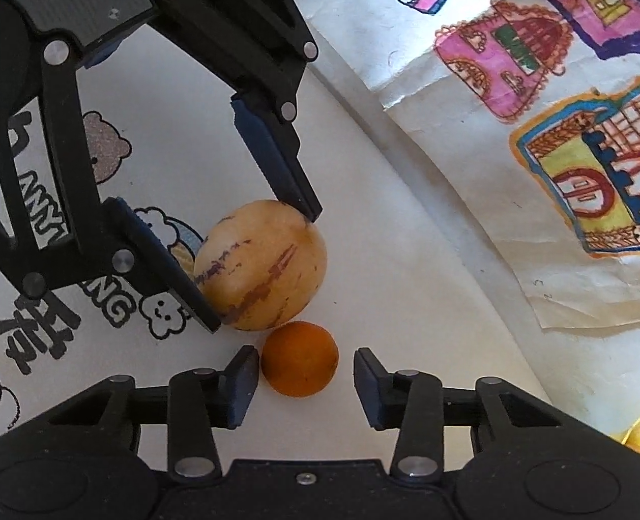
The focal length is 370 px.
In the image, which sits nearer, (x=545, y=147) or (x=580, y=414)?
(x=545, y=147)

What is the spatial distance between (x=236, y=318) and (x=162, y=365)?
48mm

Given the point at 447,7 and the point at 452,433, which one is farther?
the point at 452,433

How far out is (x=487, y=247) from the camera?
212mm

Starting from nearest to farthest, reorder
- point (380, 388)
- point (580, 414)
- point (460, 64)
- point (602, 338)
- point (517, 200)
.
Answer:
1. point (380, 388)
2. point (460, 64)
3. point (517, 200)
4. point (602, 338)
5. point (580, 414)

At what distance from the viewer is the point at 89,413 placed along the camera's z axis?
0.234ft

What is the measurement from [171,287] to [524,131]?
0.155 m

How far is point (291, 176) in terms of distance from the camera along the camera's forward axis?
0.457 feet

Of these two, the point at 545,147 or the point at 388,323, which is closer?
the point at 545,147

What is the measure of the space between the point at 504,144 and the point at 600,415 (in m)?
0.235

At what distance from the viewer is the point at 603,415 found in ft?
0.726

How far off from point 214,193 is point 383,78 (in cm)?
10.0

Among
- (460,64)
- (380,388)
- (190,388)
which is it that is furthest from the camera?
(460,64)

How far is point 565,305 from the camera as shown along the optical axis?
19.7cm

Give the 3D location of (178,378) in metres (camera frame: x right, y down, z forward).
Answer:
(-0.037, 0.031, 0.091)

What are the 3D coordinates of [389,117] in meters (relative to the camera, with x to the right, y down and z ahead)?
(0.038, -0.077, 0.196)

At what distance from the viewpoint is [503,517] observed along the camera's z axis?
0.039 m

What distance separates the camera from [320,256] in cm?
14.1

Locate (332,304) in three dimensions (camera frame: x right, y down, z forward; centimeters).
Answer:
(0.7, 2.2, 19.1)

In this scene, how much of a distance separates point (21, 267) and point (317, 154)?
0.156 metres

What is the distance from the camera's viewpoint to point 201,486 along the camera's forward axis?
0.160ft

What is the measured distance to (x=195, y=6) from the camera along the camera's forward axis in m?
0.093

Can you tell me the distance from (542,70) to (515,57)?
12 mm
